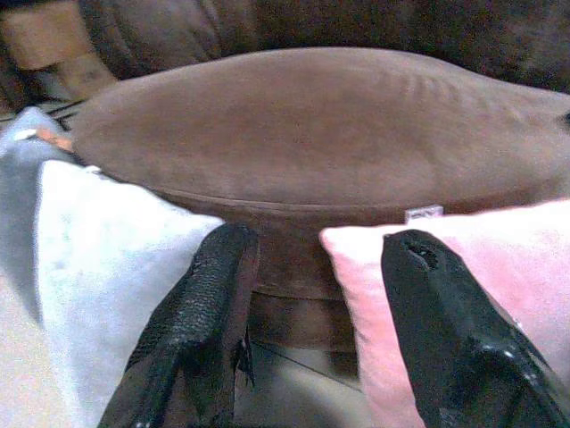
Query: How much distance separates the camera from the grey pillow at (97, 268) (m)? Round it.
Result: approx. 0.33 m
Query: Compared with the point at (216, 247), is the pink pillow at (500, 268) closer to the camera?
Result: no
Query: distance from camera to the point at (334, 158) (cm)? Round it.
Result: approx. 36 cm
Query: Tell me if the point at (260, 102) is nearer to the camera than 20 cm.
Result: no
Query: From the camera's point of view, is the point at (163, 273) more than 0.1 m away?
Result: yes
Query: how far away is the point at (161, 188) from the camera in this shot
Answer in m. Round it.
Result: approx. 0.42 m
